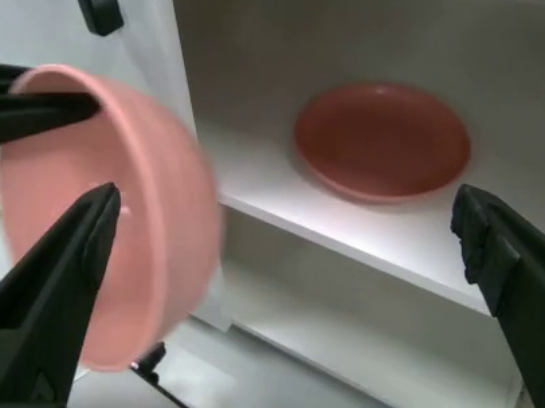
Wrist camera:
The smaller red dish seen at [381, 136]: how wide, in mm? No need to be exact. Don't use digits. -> One hundred sixty-two millimetres
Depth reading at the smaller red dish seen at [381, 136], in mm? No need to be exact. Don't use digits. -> Four hundred twenty-one millimetres
